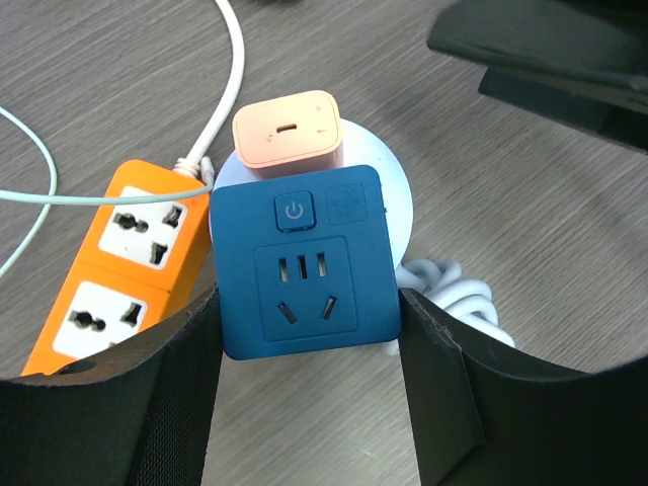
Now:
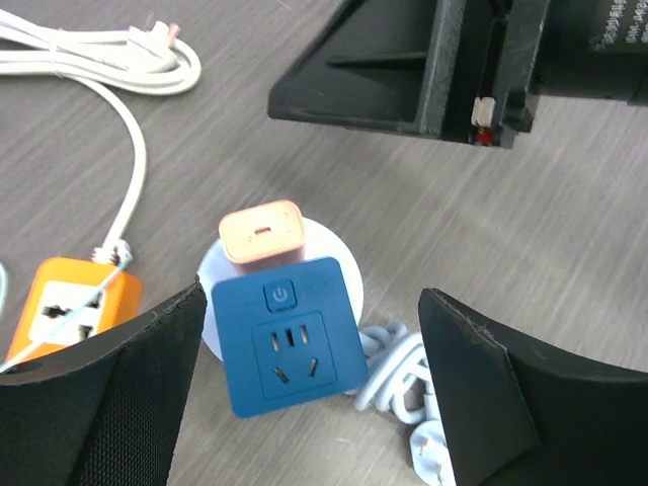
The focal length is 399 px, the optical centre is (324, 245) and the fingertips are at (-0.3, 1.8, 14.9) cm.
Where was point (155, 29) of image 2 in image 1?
out of view
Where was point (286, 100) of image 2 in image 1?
[457, 30]
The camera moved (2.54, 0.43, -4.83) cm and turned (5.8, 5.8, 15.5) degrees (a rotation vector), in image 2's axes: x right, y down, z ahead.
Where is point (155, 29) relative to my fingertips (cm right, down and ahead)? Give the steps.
In image 1: out of view, so can't triangulate
Estimated depth ≈ 28.1 cm
Right of the camera ≈ -12.1 cm
Down from the camera ≈ -15.4 cm
From the fingertips = (right, down, depth) - fingertips = (-12.1, -15.4, 28.1) - (-0.3, 1.8, 14.9) = (-11.8, -17.2, 13.2) cm
Would the fingertips close on that exact spot? no
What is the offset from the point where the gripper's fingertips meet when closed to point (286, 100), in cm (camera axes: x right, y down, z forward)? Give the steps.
In image 1: (457, 30)
Lens distortion: small
Corrected for the turn = (457, 30) rotated by (-5.8, -5.8, -15.5) degrees = (356, 63)
Parallax in x = 356 - 286 = 70 px
Pixels from centre = 356 - 324 = 32 px
Depth = (focal length * move right - pixels from centre * move ahead) / parallax = (399 * 2.54 - 32 * (-4.83)) / 70 = (1013.46 - (-154.56)) / 70 = 1168.02 / 70 = 16.7 cm
Right of the camera = (x - centre x) * depth / focal length = (286 - 324) * 16.7 / 399 = -1.6 cm
Down from the camera = (y - centre y) * depth / focal length = (100 - 245) * 16.7 / 399 = -6.1 cm
From the fingertips = (right, down, depth) - fingertips = (-1.6, -6.1, 16.7) - (-0.3, 1.8, 14.9) = (-1.3, -7.9, 1.8) cm
Would the fingertips close on that exact spot? no
